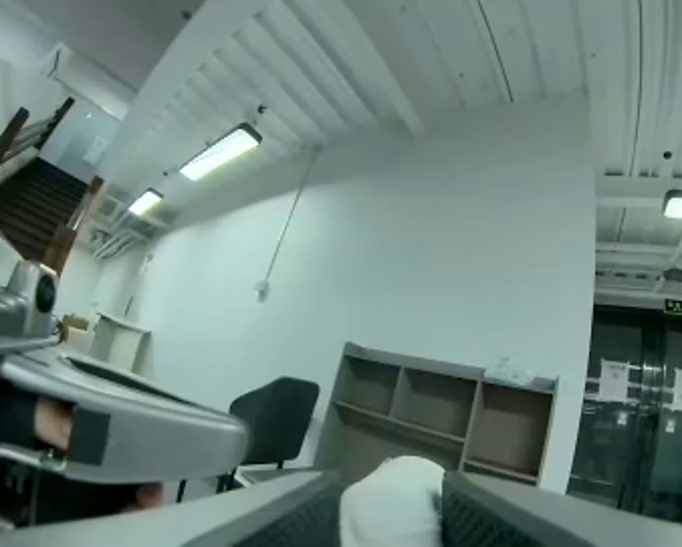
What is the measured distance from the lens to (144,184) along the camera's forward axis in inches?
157.96

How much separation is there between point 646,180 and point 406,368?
2050 mm

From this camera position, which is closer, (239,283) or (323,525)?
(323,525)

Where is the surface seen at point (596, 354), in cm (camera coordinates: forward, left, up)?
(256.4, -283.4, -81.5)

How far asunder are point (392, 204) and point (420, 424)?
1.18m

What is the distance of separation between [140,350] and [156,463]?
4.21 meters

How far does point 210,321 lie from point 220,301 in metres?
0.19

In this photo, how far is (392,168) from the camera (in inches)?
72.76

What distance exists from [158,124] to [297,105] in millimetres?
1530

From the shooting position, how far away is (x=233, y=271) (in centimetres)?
259.0

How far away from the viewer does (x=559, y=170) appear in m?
1.15

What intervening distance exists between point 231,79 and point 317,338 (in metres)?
1.94

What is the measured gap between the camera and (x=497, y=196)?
1.29 meters

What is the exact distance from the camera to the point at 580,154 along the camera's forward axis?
1.12 meters

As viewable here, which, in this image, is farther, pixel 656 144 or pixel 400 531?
pixel 656 144

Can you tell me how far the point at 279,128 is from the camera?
2480 millimetres

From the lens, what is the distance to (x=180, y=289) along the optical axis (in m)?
3.27

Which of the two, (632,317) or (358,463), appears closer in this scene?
(358,463)

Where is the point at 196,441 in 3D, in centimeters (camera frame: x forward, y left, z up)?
(10.1, 5.7, -6.0)

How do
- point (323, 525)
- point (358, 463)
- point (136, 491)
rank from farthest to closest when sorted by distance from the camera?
point (358, 463), point (136, 491), point (323, 525)

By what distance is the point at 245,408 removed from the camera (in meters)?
1.11

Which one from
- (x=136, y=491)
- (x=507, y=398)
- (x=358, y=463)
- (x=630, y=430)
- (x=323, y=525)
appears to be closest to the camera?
(x=323, y=525)

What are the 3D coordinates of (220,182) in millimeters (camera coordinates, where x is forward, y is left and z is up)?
(3557, 1407, 1074)
